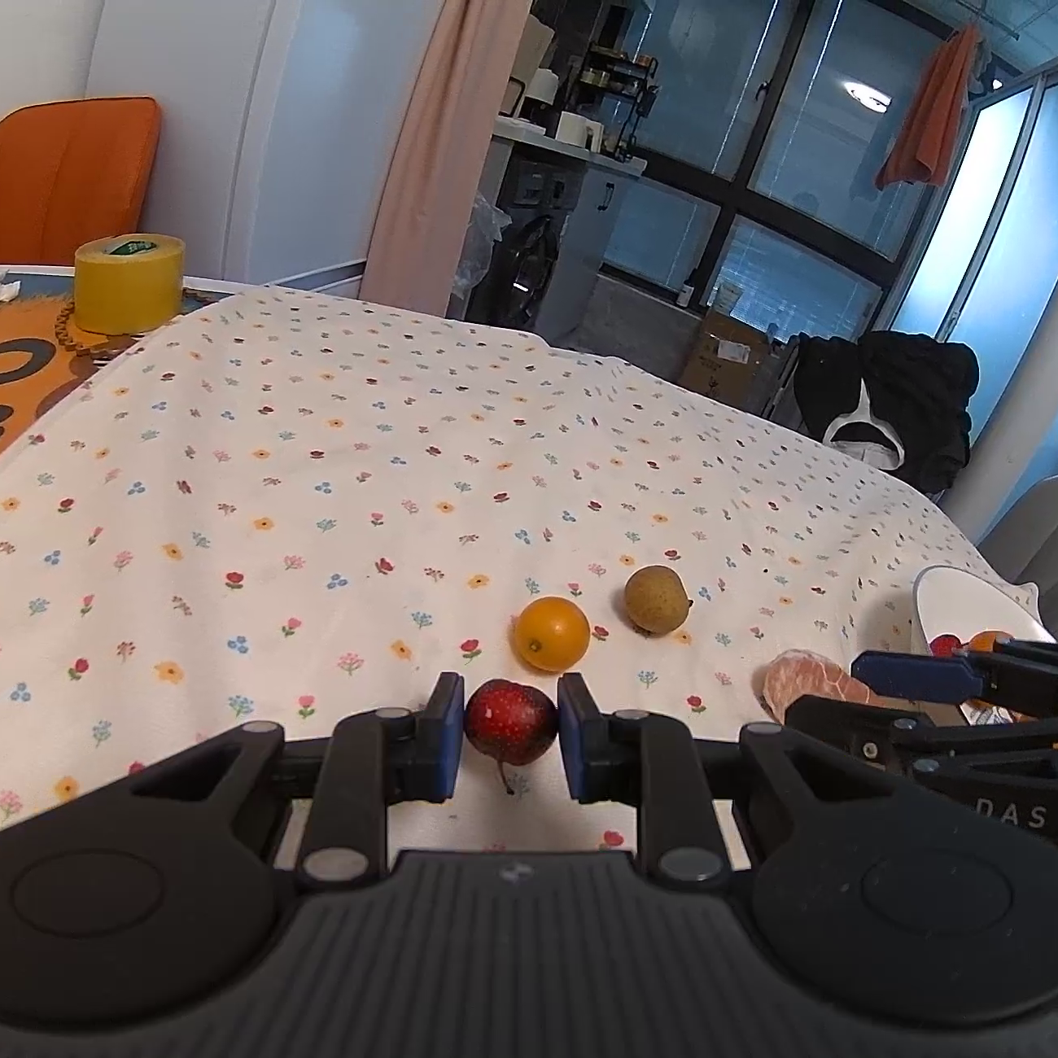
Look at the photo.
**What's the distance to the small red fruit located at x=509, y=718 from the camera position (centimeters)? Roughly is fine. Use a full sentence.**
The small red fruit located at x=509, y=718 has a depth from the camera of 13 cm.

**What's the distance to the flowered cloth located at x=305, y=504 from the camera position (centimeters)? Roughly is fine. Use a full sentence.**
The flowered cloth located at x=305, y=504 has a depth from the camera of 24 cm.

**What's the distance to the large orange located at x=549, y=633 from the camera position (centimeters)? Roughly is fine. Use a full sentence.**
The large orange located at x=549, y=633 has a depth from the camera of 20 cm.

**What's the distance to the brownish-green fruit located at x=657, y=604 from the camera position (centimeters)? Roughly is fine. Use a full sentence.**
The brownish-green fruit located at x=657, y=604 has a depth from the camera of 23 cm.

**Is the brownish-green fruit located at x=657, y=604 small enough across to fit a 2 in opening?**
yes

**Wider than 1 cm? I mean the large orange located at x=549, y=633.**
yes

